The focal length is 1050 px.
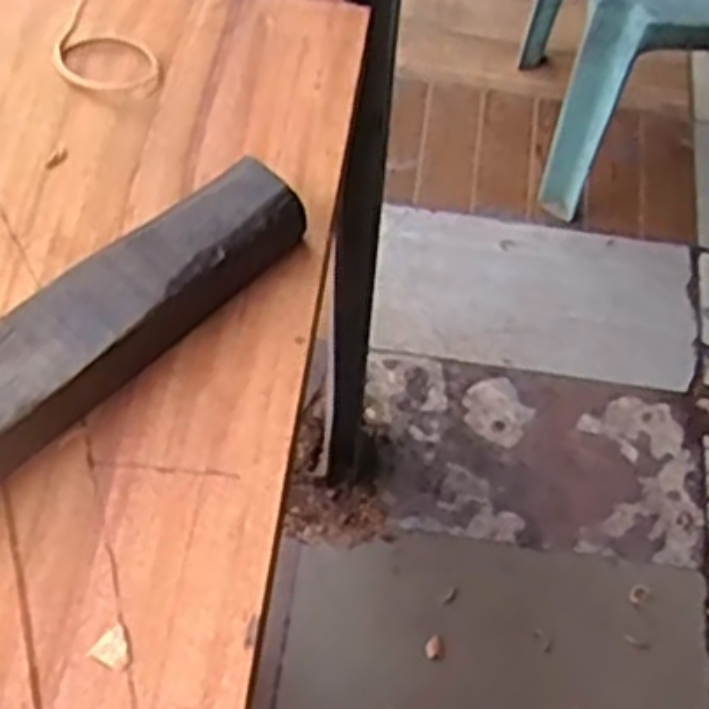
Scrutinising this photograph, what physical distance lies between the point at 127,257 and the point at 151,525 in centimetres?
14.8

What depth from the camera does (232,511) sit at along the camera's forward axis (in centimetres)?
54.2

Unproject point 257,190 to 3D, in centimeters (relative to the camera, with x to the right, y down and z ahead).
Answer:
(-5.4, -9.2, 60.1)

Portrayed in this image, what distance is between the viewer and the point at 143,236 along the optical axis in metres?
0.588

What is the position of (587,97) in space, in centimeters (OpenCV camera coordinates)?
(35.9, -39.2, 161.7)

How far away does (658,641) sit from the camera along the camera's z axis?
144.3cm

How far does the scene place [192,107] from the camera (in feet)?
2.261

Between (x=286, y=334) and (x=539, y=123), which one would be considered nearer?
(x=286, y=334)

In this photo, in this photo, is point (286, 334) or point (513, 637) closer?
point (286, 334)

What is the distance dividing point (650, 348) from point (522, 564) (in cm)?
44.5

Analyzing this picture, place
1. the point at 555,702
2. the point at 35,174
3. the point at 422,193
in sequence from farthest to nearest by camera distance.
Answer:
the point at 422,193
the point at 555,702
the point at 35,174

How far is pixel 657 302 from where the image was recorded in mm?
1755

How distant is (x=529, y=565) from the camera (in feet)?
4.897

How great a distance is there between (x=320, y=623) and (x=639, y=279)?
2.640 feet

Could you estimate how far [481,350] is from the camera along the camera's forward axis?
169.5 centimetres

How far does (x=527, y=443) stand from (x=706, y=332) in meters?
0.390

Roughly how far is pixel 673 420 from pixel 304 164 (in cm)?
114.2

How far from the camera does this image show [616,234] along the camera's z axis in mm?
1816

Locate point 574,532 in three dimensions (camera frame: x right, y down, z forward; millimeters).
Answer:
(329, 266, 1527)

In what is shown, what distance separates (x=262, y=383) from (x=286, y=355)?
0.023 m

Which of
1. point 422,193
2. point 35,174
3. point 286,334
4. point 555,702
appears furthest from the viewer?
point 422,193

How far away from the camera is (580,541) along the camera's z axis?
151.3cm

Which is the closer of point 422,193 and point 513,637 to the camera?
point 513,637
